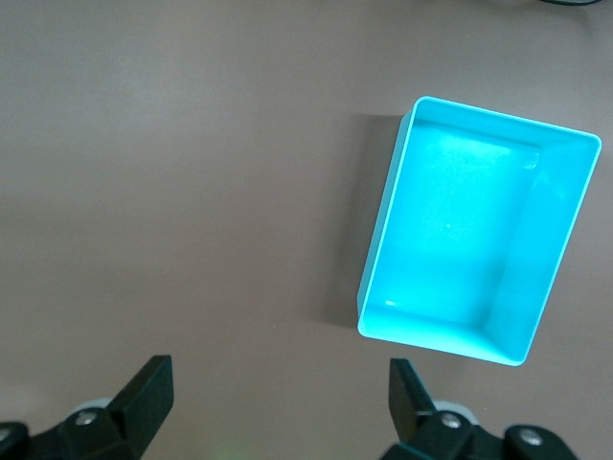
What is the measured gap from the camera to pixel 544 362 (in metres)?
0.619

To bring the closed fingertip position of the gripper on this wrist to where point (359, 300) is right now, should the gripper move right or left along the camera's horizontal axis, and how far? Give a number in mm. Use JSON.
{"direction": "right", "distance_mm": 88}

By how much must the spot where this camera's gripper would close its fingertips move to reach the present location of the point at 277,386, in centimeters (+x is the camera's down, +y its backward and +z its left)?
(20.5, -46.6, 4.3)

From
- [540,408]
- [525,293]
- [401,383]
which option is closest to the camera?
[401,383]

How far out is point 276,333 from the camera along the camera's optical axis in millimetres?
612

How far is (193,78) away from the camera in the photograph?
54.1 centimetres

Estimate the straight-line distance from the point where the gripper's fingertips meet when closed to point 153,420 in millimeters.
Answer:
56

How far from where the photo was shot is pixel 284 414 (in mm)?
640

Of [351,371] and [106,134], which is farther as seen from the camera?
[351,371]

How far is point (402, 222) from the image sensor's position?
57.8 cm

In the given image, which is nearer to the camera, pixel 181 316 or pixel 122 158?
pixel 122 158

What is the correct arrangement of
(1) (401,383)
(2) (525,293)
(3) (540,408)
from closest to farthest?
(1) (401,383)
(2) (525,293)
(3) (540,408)

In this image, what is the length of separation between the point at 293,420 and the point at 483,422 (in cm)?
33.1

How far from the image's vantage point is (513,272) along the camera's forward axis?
0.566 meters

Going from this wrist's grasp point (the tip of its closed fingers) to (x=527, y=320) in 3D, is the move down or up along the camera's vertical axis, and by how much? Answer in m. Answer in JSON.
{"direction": "down", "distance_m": 0.065}

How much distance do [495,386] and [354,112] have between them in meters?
0.514

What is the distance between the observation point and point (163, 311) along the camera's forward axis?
60.7 centimetres

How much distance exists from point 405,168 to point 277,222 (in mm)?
214

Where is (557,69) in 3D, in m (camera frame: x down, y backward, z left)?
(-0.236, -0.535, -0.363)

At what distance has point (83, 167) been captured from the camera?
1.853 ft

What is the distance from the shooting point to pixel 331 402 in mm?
635

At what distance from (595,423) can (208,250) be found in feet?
2.374

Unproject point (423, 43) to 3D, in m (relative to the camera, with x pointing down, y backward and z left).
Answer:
(-0.271, -0.530, -0.166)

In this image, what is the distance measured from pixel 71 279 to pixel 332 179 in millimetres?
452

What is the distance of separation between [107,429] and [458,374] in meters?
0.634

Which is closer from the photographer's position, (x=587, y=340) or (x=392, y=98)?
(x=392, y=98)

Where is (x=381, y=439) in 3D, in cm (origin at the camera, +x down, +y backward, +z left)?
(36.6, -64.8, -12.8)
